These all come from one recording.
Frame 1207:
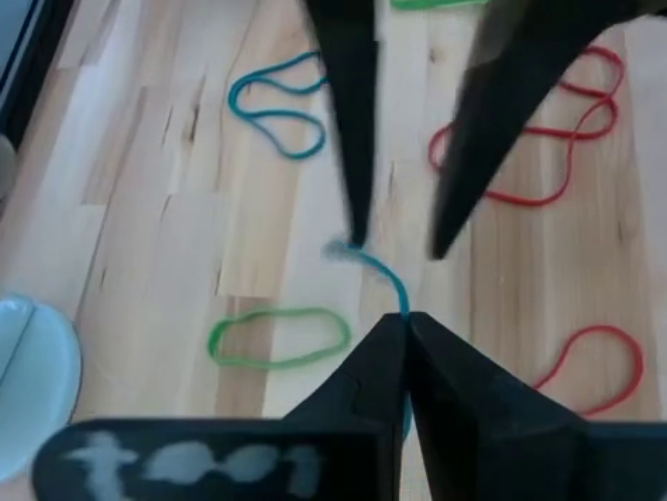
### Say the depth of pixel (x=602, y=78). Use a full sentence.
The distance between the camera and pixel (x=602, y=78) comes out to 22.8 cm.

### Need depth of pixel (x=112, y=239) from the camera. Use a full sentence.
The estimated depth of pixel (x=112, y=239) from the camera is 29.6 cm.

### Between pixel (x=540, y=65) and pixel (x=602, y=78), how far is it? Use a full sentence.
The 3D distance between pixel (x=602, y=78) and pixel (x=540, y=65) comes to 17.0 cm.

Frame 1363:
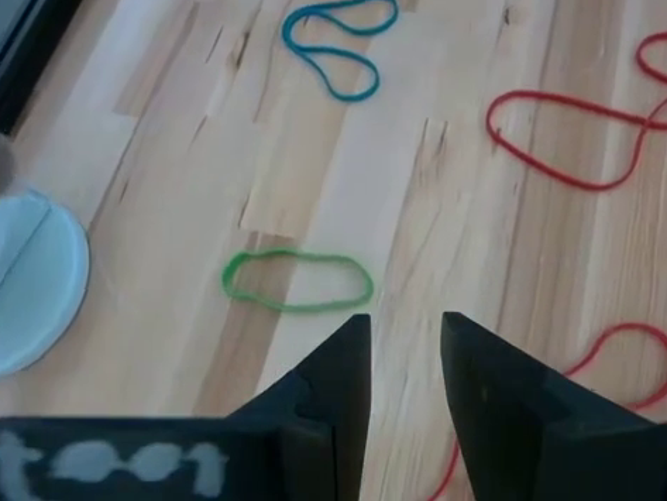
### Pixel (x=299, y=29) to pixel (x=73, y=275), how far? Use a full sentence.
The straight-line distance between pixel (x=299, y=29) and pixel (x=73, y=275) is 19.2 cm.

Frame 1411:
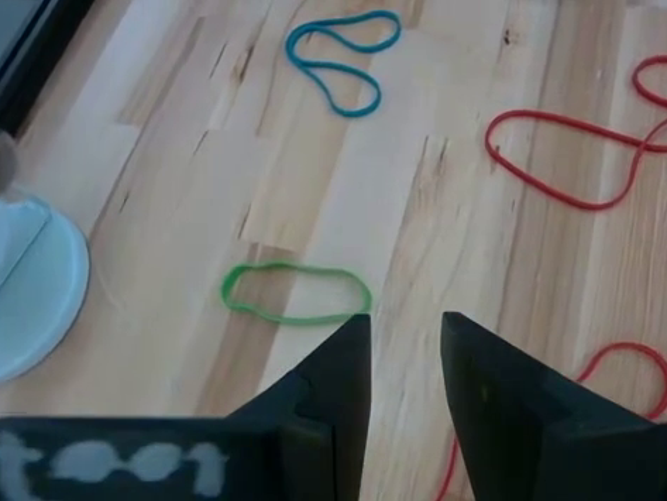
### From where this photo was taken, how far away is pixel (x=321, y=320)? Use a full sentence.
The camera sees pixel (x=321, y=320) at a depth of 21.9 cm.

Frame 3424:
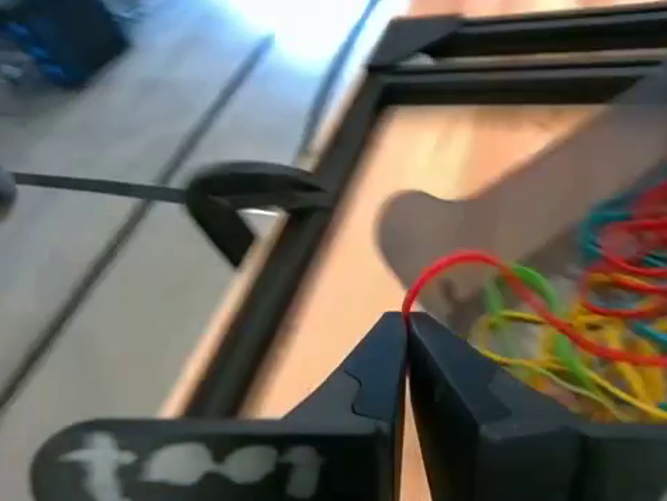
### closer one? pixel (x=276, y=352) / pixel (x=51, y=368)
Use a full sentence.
In the comparison between pixel (x=276, y=352) and pixel (x=51, y=368), the closer to the camera is pixel (x=276, y=352).

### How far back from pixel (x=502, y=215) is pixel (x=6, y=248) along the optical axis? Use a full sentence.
Taking pixel (x=502, y=215) as the reference, pixel (x=6, y=248) is farther away by 179.1 cm.

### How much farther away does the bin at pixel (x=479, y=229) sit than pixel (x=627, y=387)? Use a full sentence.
The additional distance from the camera to the bin at pixel (x=479, y=229), beyond pixel (x=627, y=387), is 6.9 cm.

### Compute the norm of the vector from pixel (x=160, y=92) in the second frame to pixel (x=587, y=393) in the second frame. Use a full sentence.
The 3D distance between pixel (x=160, y=92) in the second frame and pixel (x=587, y=393) in the second frame comes to 29.8 cm.

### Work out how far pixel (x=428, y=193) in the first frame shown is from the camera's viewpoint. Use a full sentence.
Measured from the camera, pixel (x=428, y=193) in the first frame shown is 23.8 cm away.

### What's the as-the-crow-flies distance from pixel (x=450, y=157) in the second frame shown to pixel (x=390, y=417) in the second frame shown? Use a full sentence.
Going straight from pixel (x=450, y=157) in the second frame shown to pixel (x=390, y=417) in the second frame shown covers 12.7 cm.

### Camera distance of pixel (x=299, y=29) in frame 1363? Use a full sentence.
The distance between the lens and pixel (x=299, y=29) in frame 1363 is 28.2 cm.

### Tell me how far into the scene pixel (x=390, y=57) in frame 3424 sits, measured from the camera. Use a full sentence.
Pixel (x=390, y=57) in frame 3424 appears at a camera distance of 31.4 cm.

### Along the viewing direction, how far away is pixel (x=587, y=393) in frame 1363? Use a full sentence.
The camera sees pixel (x=587, y=393) in frame 1363 at a depth of 6.5 cm.

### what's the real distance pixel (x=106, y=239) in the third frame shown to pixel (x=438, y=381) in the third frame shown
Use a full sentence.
The segment joining pixel (x=106, y=239) in the third frame shown and pixel (x=438, y=381) in the third frame shown has a length of 20.1 cm.

